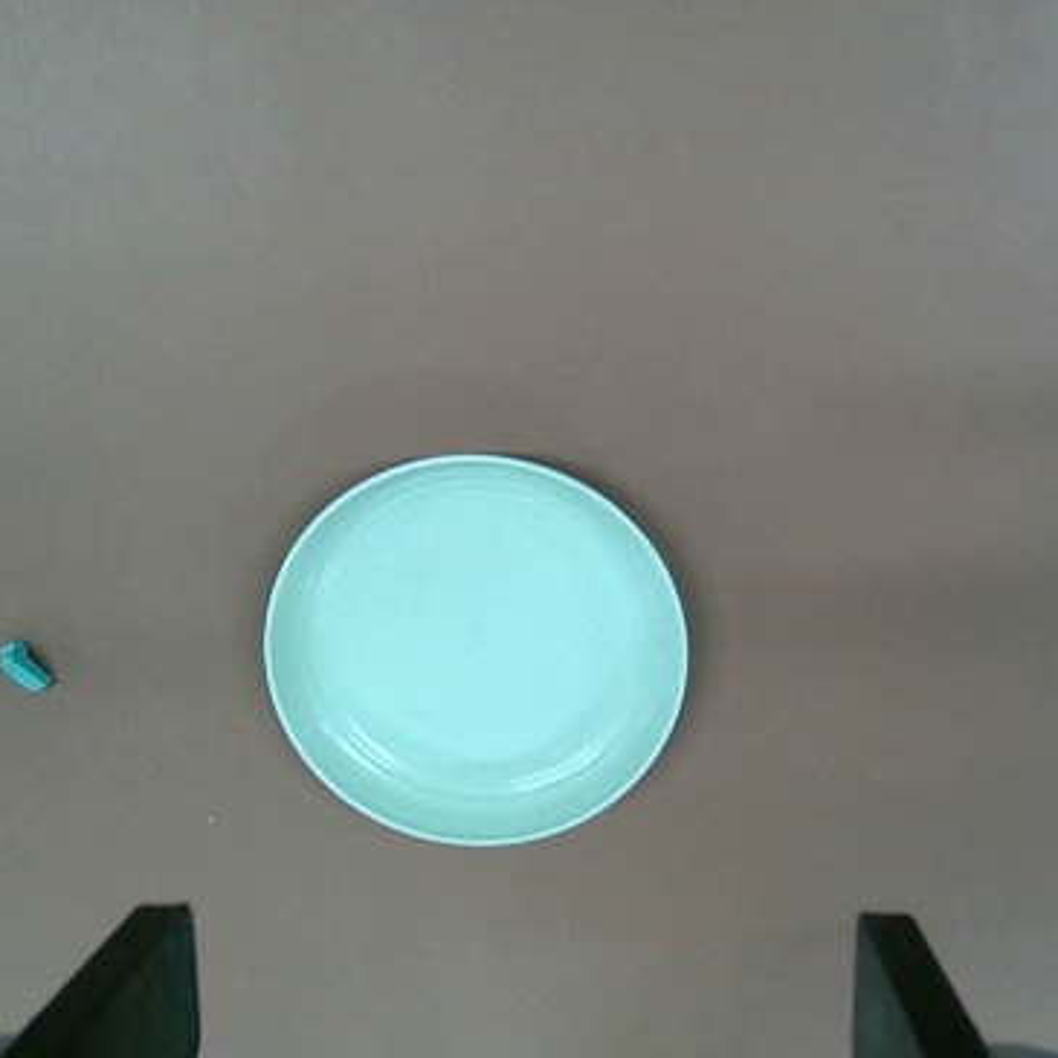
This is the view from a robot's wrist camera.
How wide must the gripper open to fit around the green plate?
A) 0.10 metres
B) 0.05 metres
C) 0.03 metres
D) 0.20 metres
D
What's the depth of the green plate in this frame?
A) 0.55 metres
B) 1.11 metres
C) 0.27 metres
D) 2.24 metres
A
